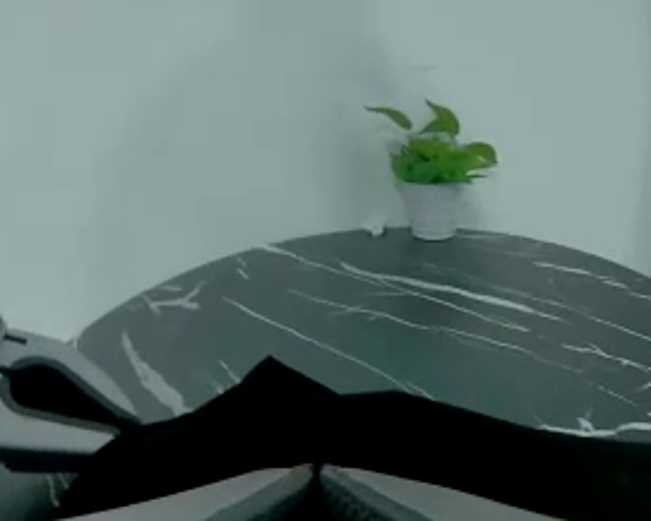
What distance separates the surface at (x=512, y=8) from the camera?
Approximately 55.3 centimeters
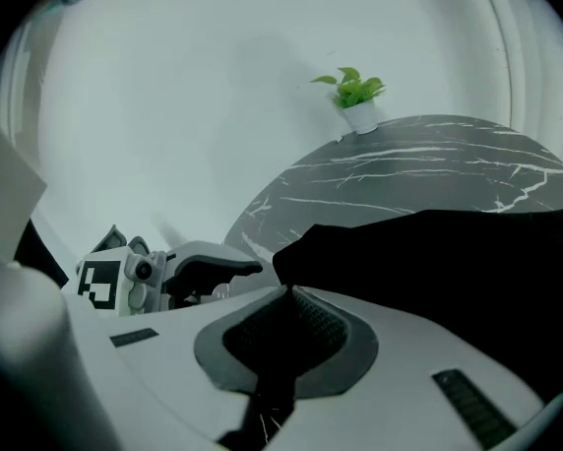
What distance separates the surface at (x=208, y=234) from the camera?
Approximately 69.2 centimeters
